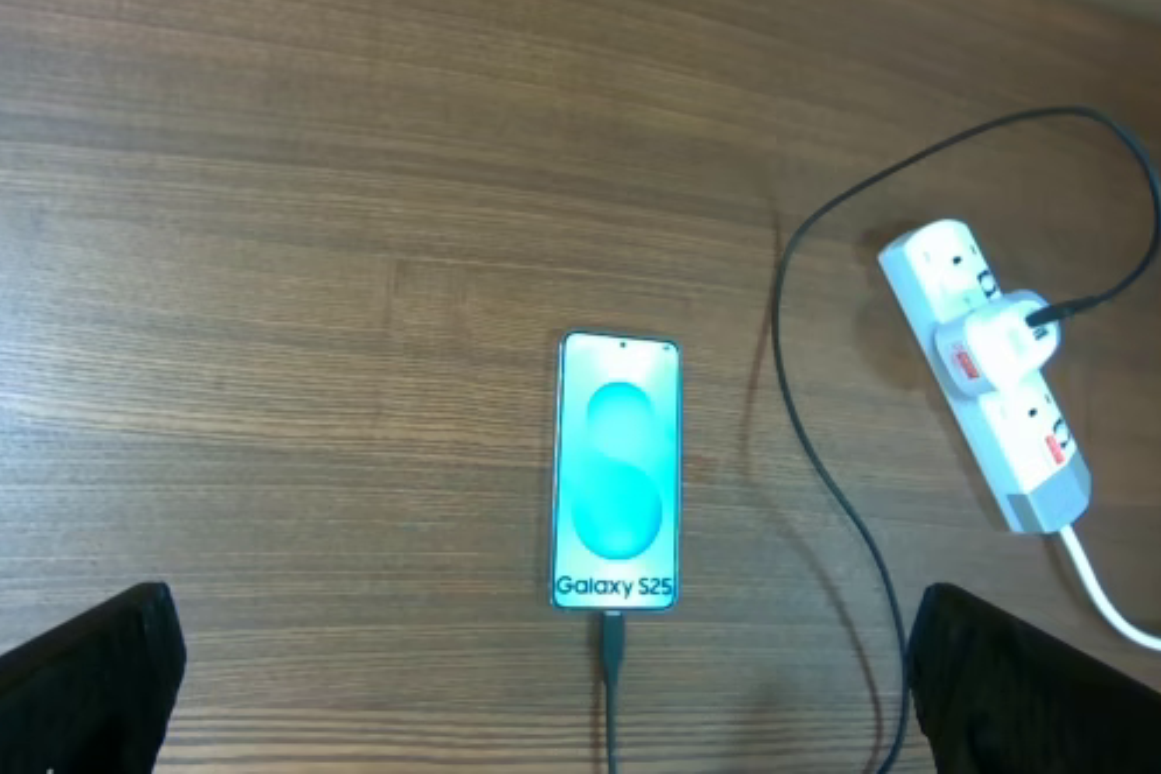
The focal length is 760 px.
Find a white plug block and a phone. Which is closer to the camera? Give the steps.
White plug block: pixel (933, 262), depth ~ 47.3 cm
Phone: pixel (616, 458), depth ~ 40.8 cm
Compare the depths: 40.8 < 47.3
Closer to the camera: phone
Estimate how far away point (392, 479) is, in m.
0.380
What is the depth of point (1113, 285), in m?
0.554
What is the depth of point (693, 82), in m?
0.474
